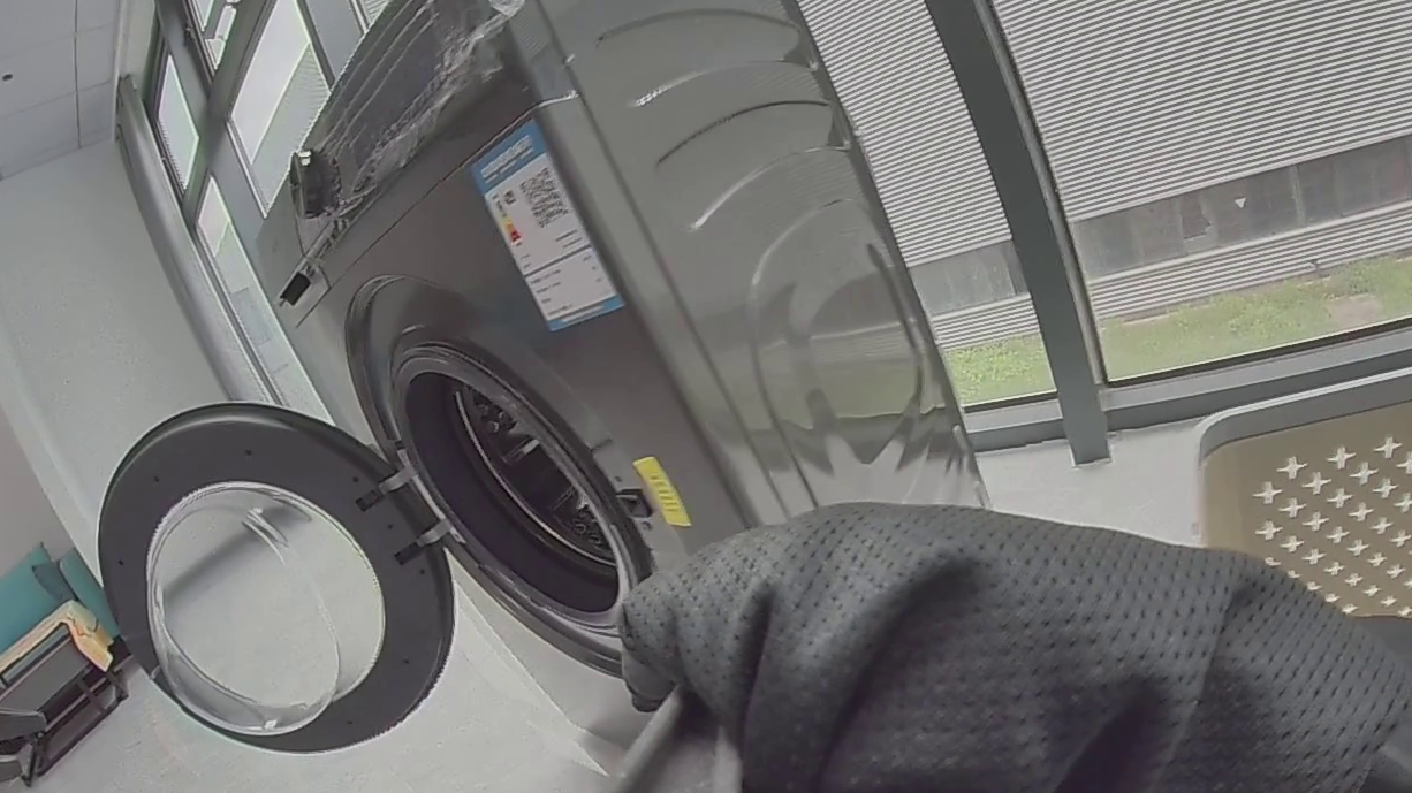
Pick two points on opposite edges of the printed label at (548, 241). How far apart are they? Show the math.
Actual size ≈ 11.0 cm
Endpoints: (500, 141), (586, 320)
Apparent size = sqrt((586 - 500)^2 + (320 - 141)^2) = 199 px
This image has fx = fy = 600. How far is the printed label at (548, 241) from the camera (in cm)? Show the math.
Depth = focal length * actual size / apparent size = 600 * 11.0 / 199 = 33.2 cm
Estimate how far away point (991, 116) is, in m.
0.763
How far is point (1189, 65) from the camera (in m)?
0.734
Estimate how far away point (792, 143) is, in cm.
48.4
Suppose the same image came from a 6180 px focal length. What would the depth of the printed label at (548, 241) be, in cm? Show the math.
Depth = focal length * actual size / apparent size = 6180 * 11.0 / 199 = 341.6 cm
